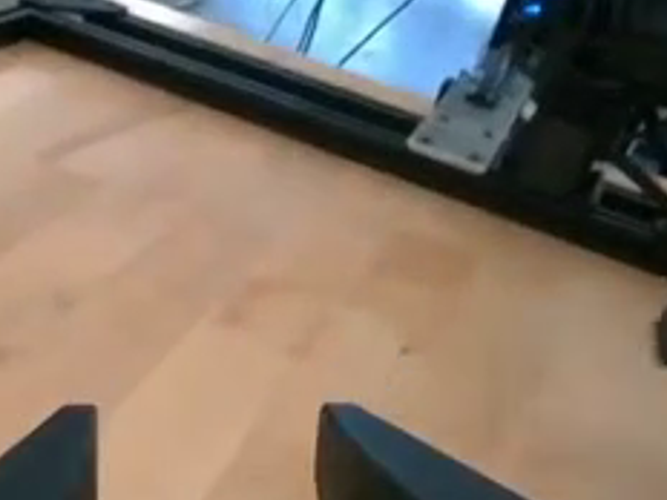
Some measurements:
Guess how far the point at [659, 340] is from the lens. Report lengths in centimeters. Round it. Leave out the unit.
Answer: 37
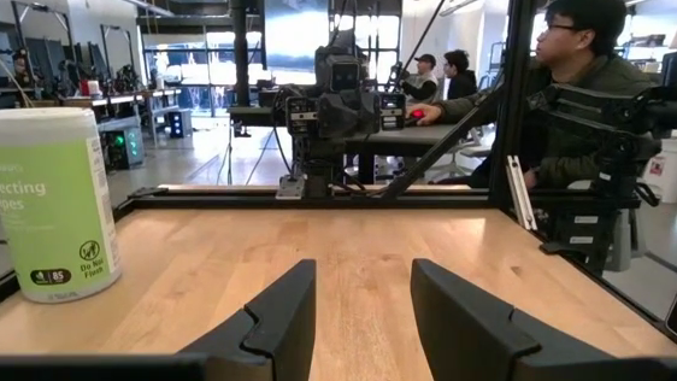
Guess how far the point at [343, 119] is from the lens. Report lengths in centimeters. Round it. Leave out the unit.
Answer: 54
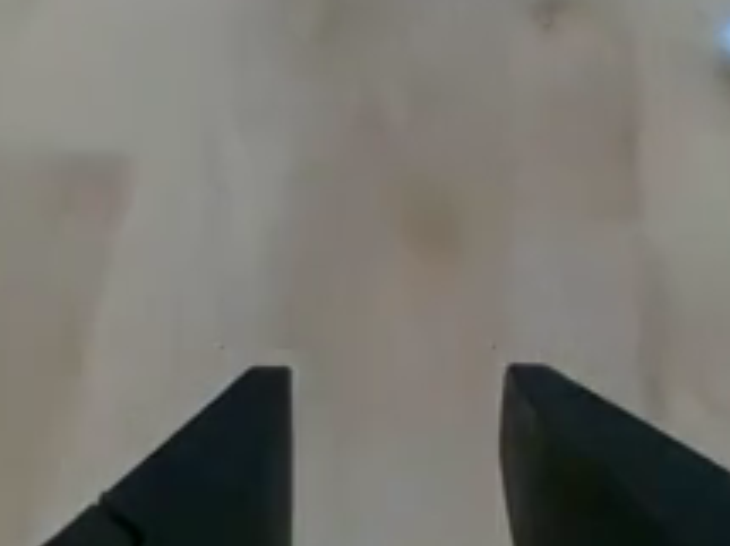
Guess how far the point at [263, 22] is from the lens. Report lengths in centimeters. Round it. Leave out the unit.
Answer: 33
